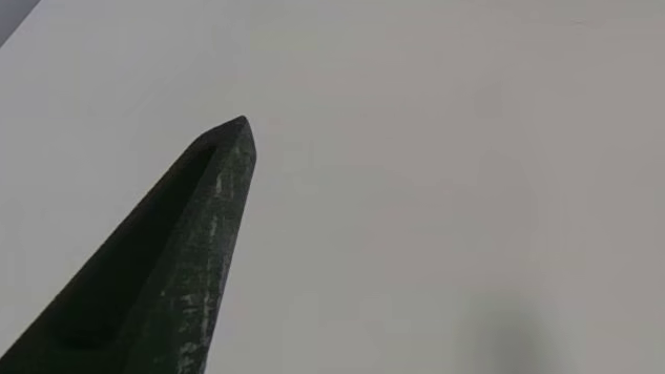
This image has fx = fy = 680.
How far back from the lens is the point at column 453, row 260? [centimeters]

The depth is 21.6 centimeters.

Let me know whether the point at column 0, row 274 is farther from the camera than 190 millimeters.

Yes

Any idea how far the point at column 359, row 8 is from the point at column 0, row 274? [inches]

I'd say 7.4 inches.

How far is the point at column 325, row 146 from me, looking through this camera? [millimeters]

About 263 millimeters.

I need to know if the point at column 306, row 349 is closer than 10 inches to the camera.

Yes

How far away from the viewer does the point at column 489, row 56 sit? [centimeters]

Maybe 28.7 centimeters.

